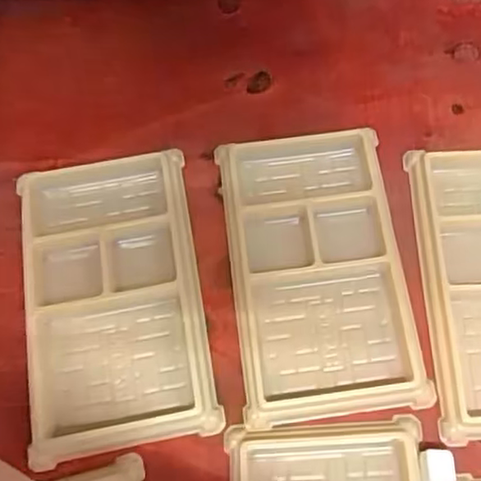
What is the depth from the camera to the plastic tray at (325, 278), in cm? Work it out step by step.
Edges: (304, 135), (341, 415)
Actual size parallel to the image plane: about 12.9 cm
Apparent size = sqrt((341 - 304)^2 + (415 - 135)^2) = 282 px
Focal length: about 630 px
Depth = focal length * actual size / apparent size = 630 * 12.9 / 282 = 28.8 cm
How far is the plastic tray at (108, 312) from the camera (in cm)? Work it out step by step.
Edges: (120, 157), (120, 448)
Actual size parallel to the image plane: about 13.0 cm
Apparent size = 448 - 157 = 291 px
Depth = focal length * actual size / apparent size = 630 * 13.0 / 291 = 28.1 cm
